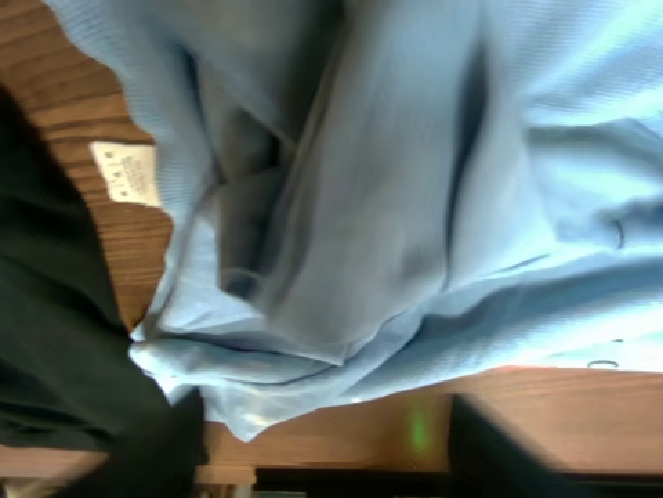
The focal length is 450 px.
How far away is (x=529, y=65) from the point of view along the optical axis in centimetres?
10.2

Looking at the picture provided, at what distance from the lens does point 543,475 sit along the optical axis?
61 millimetres

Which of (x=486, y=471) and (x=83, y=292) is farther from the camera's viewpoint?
(x=83, y=292)

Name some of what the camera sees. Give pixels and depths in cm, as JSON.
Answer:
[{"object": "bunched blue fabric", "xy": [438, 166], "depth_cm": 10.8}]

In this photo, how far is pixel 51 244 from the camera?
16.5 cm

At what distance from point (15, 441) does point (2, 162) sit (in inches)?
12.97

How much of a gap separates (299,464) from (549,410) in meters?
0.22

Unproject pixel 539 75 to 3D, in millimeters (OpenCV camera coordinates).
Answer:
(48, -40, 104)

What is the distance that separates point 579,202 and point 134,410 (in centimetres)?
29.8

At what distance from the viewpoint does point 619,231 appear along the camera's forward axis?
0.14 m

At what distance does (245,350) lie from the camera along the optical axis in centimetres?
20.1

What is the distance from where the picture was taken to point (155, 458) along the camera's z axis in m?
0.07

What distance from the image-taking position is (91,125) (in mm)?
142

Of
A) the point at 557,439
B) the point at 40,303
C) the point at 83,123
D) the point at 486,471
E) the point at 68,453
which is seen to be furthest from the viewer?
the point at 68,453

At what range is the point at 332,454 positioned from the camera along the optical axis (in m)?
0.37

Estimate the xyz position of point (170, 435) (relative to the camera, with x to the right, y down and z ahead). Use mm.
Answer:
(-27, 31, 75)

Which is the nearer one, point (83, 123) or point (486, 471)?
point (486, 471)

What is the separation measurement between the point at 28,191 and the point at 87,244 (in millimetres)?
35
